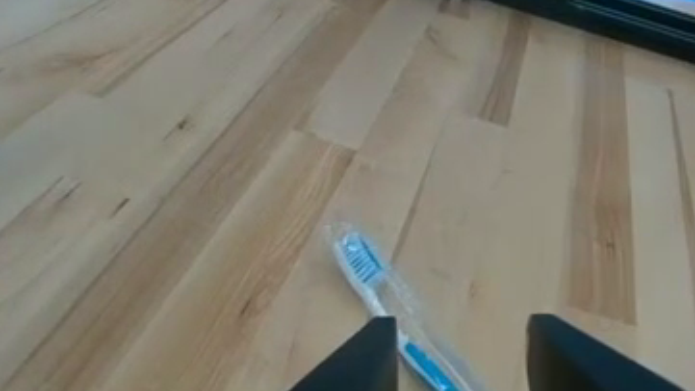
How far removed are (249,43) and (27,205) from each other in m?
0.21

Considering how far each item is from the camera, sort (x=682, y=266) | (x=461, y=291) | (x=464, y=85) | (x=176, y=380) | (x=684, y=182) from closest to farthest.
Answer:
(x=176, y=380) → (x=461, y=291) → (x=682, y=266) → (x=684, y=182) → (x=464, y=85)

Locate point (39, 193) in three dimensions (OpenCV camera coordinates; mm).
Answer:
(-153, -1, 327)

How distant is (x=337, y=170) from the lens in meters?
0.37

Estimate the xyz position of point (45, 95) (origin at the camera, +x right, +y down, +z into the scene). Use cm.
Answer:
(-17.8, -5.9, 39.0)

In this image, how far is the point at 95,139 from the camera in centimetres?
36.4

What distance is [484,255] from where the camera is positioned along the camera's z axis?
0.34m

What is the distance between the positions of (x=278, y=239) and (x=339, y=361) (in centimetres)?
24.4

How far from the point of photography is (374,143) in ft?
1.31

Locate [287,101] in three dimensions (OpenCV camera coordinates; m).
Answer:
(-0.038, -0.062, 0.420)

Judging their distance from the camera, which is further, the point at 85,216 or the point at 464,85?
the point at 464,85

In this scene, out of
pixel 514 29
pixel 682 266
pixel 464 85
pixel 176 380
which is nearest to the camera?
pixel 176 380

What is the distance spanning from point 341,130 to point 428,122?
0.206ft

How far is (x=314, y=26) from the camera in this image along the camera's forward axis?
19.96 inches

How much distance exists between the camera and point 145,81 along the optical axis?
0.41 meters

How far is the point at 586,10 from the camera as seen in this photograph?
578mm

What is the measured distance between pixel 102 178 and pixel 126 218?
3.4 cm

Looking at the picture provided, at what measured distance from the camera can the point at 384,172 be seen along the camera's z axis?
37.8 cm

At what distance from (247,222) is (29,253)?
0.325ft

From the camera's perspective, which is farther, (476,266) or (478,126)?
(478,126)

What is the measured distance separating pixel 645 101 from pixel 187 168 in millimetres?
370

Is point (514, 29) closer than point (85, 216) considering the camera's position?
No

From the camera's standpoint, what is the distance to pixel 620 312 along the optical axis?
31.5 centimetres
